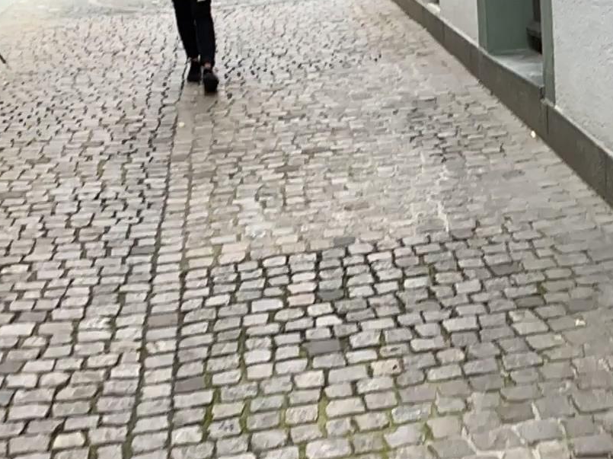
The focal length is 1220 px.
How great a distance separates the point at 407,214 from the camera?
15.0 feet

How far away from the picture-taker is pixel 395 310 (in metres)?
3.66

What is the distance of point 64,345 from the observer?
3.70 metres

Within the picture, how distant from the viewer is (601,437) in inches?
108

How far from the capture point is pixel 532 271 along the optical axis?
12.6 ft

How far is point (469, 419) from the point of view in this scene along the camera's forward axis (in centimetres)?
292

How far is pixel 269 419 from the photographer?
3.08m
